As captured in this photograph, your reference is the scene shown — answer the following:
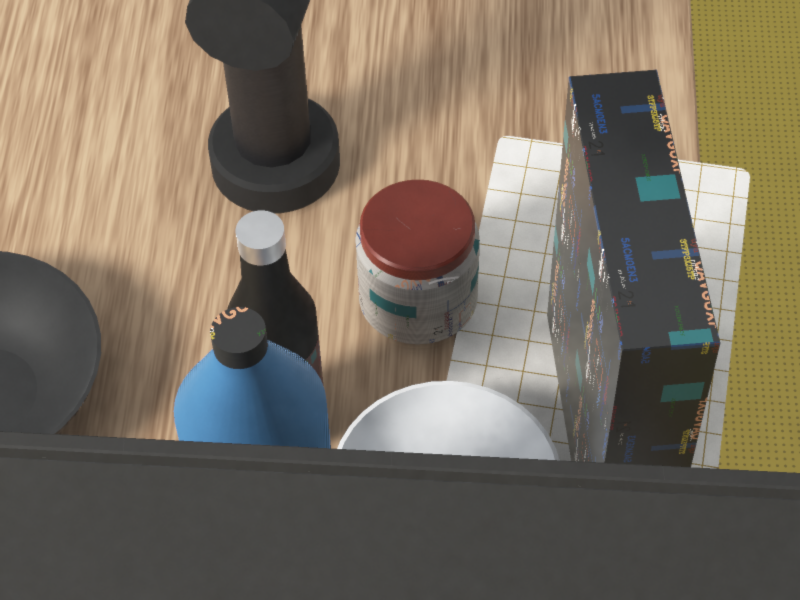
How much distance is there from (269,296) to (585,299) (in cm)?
20.1

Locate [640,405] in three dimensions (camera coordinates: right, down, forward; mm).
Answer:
(142, 62, 1049)

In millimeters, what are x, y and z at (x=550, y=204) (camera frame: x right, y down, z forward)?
(118, -75, 1397)

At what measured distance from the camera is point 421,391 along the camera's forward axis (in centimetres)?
125.2

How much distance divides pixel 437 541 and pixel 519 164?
0.678 metres

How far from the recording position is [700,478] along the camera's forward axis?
0.727 meters

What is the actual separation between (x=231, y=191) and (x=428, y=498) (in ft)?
2.210

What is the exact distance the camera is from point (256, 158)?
137.3cm

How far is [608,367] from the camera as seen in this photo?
1053mm

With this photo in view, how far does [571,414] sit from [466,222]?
0.156 metres

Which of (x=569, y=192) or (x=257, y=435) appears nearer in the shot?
(x=257, y=435)

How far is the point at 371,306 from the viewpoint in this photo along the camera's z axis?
1.303 meters

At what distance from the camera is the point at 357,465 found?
733 millimetres

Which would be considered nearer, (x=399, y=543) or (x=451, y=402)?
(x=399, y=543)

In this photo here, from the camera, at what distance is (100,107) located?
4.800 ft

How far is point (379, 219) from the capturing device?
4.168 ft

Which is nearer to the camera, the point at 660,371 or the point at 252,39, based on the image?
the point at 660,371
